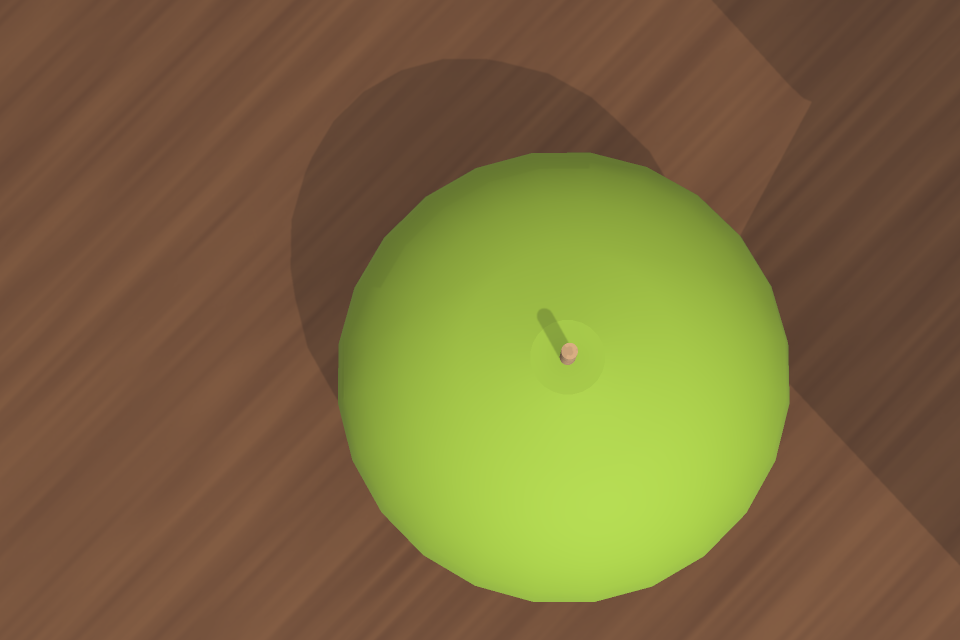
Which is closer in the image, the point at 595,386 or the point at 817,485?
the point at 595,386

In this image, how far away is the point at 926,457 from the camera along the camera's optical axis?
0.948 feet

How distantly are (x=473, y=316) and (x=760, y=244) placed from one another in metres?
0.10

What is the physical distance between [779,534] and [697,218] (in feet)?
0.28

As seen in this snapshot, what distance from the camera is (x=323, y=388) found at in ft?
0.97

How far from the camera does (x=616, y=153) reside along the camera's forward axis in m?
0.30

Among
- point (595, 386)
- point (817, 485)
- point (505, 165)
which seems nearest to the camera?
point (595, 386)

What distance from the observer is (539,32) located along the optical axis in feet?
0.99

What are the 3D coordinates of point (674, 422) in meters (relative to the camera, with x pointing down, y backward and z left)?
(0.016, -0.220, -0.031)

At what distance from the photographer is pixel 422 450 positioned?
226mm

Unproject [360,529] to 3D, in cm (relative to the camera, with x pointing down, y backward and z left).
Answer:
(4.4, -29.1, 2.5)

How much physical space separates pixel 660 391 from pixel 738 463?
21mm

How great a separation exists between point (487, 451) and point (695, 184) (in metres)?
0.10

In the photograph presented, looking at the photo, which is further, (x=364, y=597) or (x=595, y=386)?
(x=364, y=597)

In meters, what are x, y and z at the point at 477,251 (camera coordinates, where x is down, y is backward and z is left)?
(-0.011, -0.226, 0.000)

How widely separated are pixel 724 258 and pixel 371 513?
0.331 feet

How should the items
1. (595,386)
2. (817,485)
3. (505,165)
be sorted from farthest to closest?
(817,485), (505,165), (595,386)

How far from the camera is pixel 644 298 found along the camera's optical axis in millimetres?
221

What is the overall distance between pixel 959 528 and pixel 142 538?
0.559 feet

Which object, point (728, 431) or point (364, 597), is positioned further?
point (364, 597)

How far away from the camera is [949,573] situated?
0.29m

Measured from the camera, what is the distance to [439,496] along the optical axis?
0.23 metres

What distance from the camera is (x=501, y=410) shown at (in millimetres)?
219
